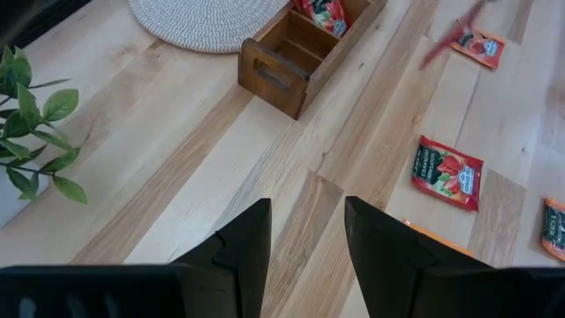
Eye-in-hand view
Relative to the dark green label located at (552,224), where is the wooden box located at (277,65) along the camera's left/right, up/down and forward/back axes? Left: 28.8 centimeters, then up: 15.3 centimeters, then back: 4.0 centimeters
Toward the dark green label: must the potted plant shift left or right in the frame? Right
width of the red tea packet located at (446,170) less than 4 centimeters? No
Looking at the picture, is the wooden box located at (277,65) down or up from the red tea packet? Just say which. Up
To drag the dark green label across to the potted plant, does it go up or down in the image? Up
Locate the dark green label first; is the red tea packet on its left or right side in the image? Left
To be at the dark green label, must the potted plant go farther from the camera or closer to it? Farther
